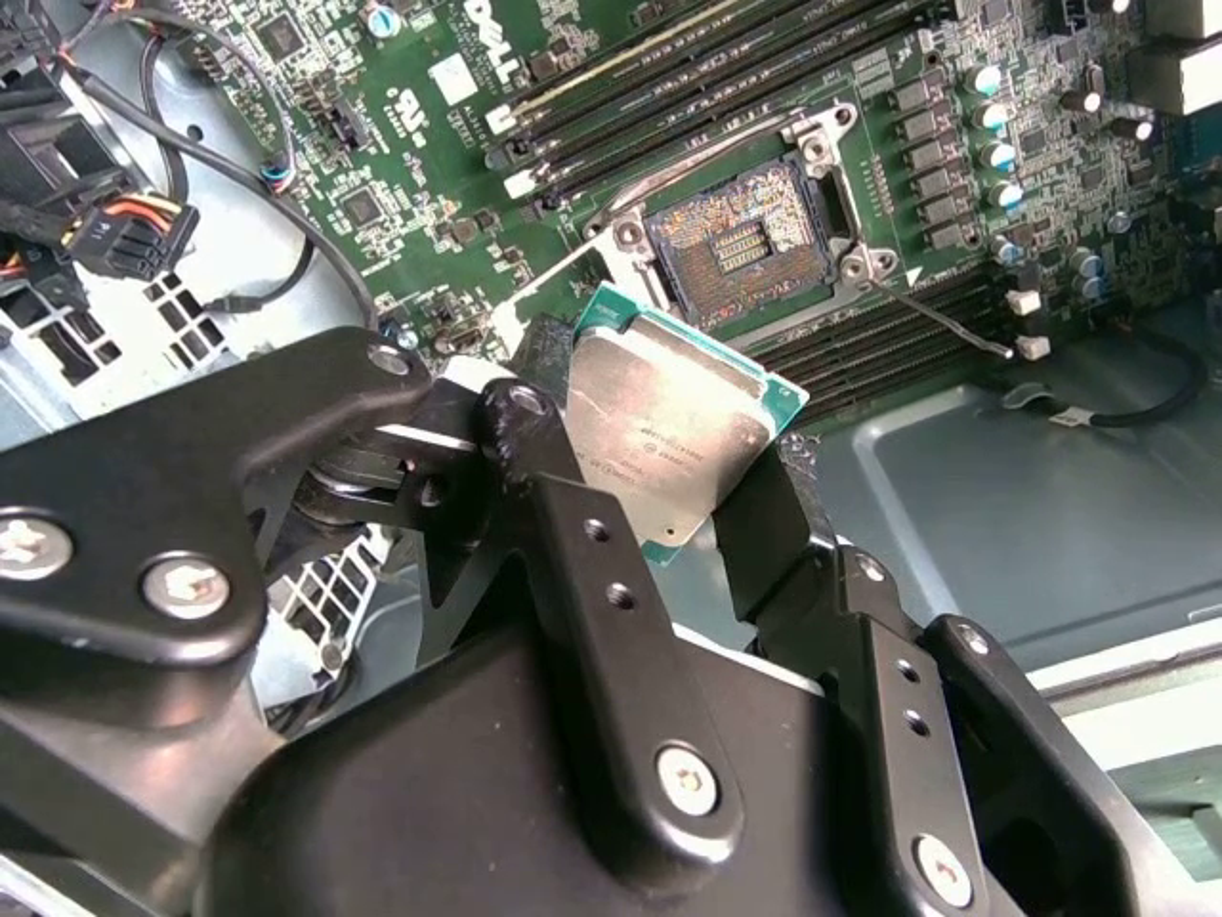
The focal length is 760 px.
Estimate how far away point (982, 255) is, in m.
0.281
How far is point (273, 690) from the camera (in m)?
0.298
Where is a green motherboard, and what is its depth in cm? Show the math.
Location: (760, 163)
Edges: (308, 212), (1167, 212)
Apparent size = 1167 - 308 = 859 px
True size: about 31.5 cm
Distance = focal length * true size / apparent size = 760 * 31.5 / 859 = 27.9 cm
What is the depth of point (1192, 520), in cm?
21.8
